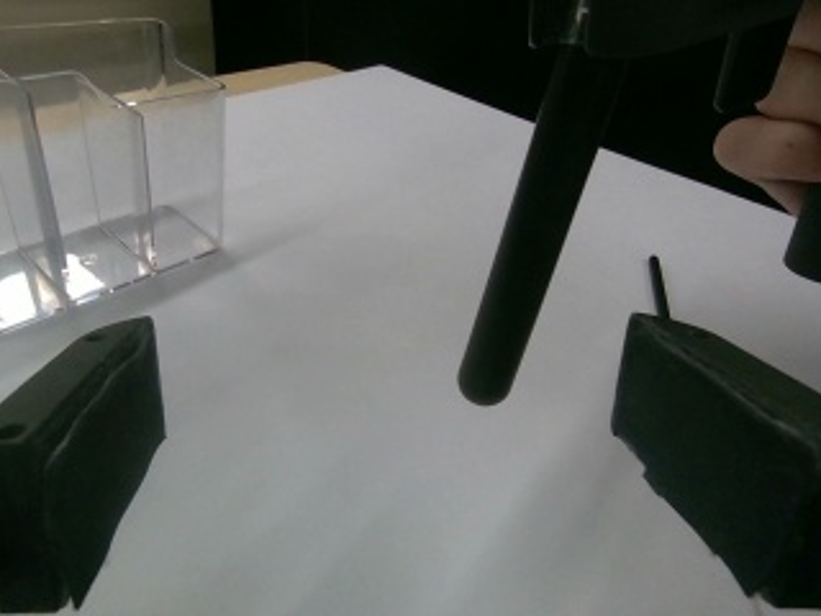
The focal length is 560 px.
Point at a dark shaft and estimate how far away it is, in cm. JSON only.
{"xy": [583, 85], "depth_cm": 8.8}
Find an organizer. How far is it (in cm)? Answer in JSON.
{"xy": [44, 142], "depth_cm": 19.6}
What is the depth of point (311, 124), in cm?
44.5
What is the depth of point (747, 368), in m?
0.077
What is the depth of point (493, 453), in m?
0.214
